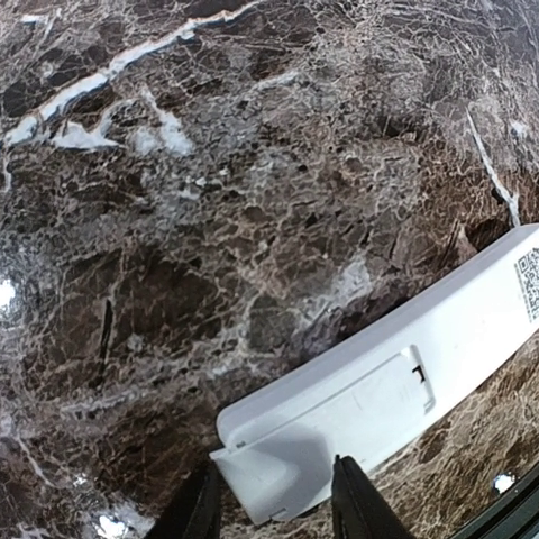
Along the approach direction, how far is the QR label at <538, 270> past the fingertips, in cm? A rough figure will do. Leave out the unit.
5
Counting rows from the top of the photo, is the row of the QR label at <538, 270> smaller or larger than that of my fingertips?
smaller
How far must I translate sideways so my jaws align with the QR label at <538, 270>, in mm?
102 to the right
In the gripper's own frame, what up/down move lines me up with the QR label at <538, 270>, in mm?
37 up
